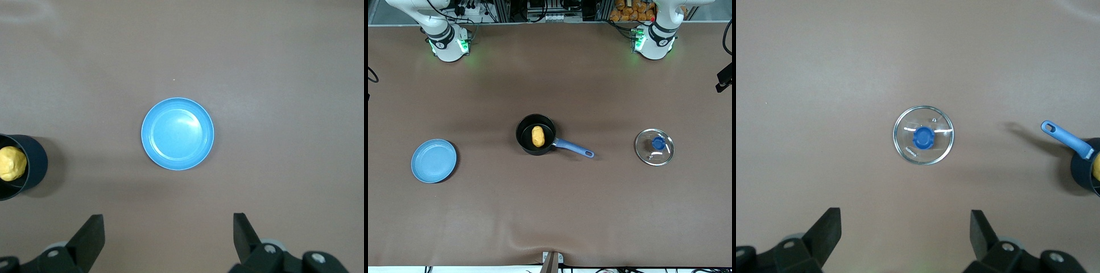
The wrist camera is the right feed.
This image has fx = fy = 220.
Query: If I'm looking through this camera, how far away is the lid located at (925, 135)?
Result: 579 millimetres
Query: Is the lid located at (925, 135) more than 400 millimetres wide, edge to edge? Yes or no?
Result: no
